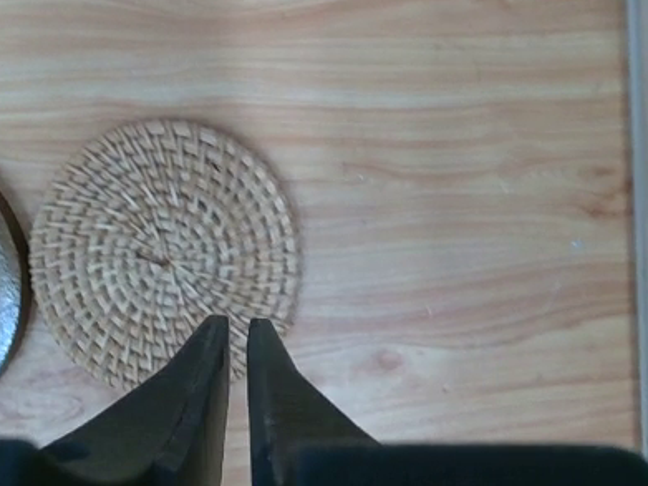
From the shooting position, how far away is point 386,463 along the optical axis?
0.112ft

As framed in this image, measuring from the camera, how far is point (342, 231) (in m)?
0.24

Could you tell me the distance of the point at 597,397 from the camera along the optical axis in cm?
25.5

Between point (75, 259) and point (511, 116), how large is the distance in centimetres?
16.8

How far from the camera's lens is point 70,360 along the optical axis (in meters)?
0.23

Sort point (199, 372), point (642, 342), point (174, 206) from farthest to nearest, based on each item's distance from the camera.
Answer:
point (642, 342)
point (174, 206)
point (199, 372)

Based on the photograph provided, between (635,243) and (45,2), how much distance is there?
0.770ft

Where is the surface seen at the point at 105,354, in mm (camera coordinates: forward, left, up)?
(230, 80, -41)

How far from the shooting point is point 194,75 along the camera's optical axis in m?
0.23

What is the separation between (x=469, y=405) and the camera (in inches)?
9.81

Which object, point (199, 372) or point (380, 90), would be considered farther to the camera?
point (380, 90)

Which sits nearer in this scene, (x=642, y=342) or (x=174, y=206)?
(x=174, y=206)

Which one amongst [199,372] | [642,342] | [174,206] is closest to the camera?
[199,372]

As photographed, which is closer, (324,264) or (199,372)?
(199,372)

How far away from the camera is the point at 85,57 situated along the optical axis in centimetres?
22.5

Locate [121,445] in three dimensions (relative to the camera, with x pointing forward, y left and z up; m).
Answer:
(0.075, 0.024, -0.024)

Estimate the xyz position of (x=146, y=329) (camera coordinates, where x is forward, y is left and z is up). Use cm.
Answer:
(23.3, 6.5, -3.2)

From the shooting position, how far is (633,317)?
0.26m

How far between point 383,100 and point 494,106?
0.04 metres

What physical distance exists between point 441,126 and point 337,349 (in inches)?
3.56

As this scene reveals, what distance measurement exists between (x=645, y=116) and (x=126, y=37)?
0.19 metres

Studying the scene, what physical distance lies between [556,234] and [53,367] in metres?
0.19

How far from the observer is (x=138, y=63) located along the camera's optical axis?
22.8 centimetres
